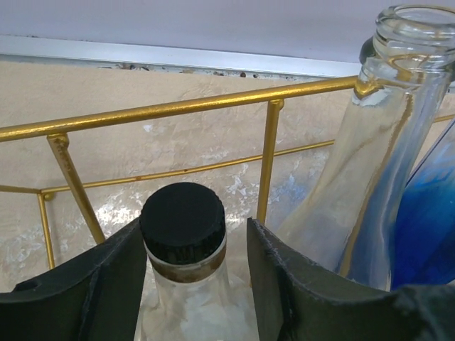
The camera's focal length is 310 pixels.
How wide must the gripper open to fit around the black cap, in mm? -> My estimate is 27 mm.
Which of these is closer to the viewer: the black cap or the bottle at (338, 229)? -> That's the black cap.
